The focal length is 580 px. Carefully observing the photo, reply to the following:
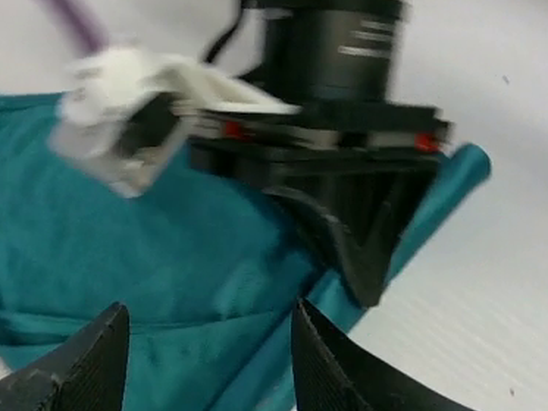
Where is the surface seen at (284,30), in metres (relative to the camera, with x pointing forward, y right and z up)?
(0.232, 0.003, 0.069)

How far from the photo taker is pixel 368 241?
0.876 ft

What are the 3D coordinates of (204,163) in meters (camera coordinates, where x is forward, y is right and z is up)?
(0.242, -0.029, 0.017)

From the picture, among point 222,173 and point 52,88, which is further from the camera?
point 52,88

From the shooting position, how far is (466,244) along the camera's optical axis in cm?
33.4

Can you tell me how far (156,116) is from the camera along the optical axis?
0.184 metres

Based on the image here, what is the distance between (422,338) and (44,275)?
0.203 metres

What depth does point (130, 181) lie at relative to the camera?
0.188m

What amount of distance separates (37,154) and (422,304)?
9.11 inches

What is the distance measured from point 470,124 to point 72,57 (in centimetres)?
24.9

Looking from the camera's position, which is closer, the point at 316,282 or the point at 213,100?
the point at 213,100

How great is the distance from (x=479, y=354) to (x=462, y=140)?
0.421 ft

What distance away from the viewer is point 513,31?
1.320 feet

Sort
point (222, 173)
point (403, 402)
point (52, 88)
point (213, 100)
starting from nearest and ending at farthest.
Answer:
point (403, 402)
point (213, 100)
point (222, 173)
point (52, 88)

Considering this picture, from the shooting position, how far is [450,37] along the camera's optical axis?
1.294 ft

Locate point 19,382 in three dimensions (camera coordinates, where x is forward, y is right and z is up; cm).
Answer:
(8.9, -4.2, -2.9)

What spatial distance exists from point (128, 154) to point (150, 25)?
0.217 meters

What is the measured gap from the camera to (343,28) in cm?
22.7

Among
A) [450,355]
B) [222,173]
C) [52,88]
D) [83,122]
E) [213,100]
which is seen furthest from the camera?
[52,88]

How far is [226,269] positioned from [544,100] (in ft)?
0.749

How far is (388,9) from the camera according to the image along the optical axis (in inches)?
9.22

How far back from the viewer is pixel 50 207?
0.310 metres

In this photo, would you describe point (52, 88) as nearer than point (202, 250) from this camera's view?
No
